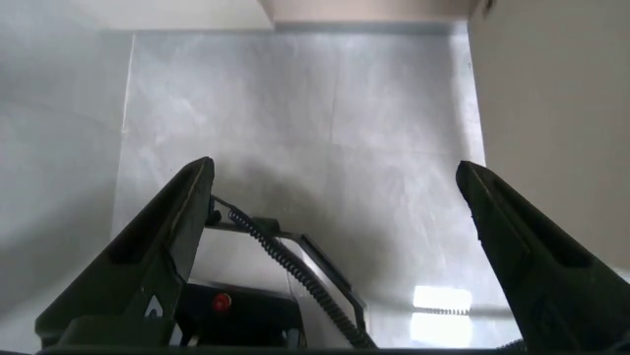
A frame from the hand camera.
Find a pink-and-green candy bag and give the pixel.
no pink-and-green candy bag visible

Can you tell how far pixel 224,50 is from the camera, in centimetres?
81.8

